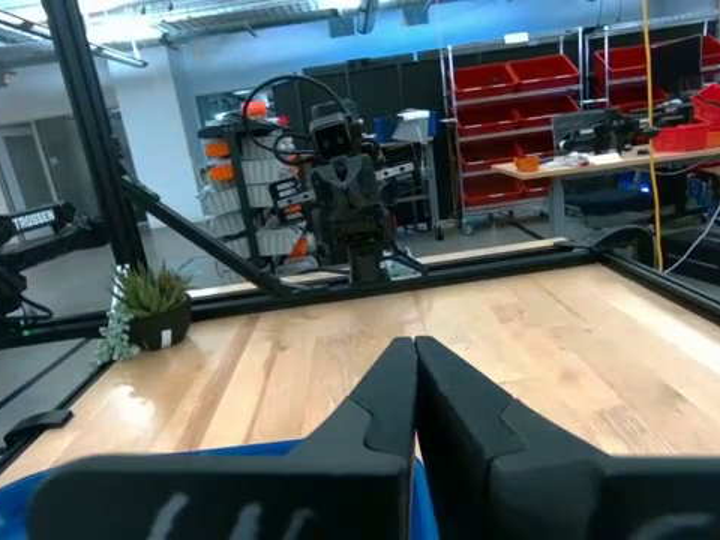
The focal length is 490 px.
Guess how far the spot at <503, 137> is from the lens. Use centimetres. The depth is 446.9 cm.
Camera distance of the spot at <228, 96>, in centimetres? 480.8 cm from the camera.
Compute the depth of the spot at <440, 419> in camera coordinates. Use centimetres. Estimated at 7.9 cm.
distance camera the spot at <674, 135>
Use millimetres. 2495 mm from the camera.
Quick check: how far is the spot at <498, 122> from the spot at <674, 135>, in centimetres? It comes to 208.8 cm.
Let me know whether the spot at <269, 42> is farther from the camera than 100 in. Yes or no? Yes.
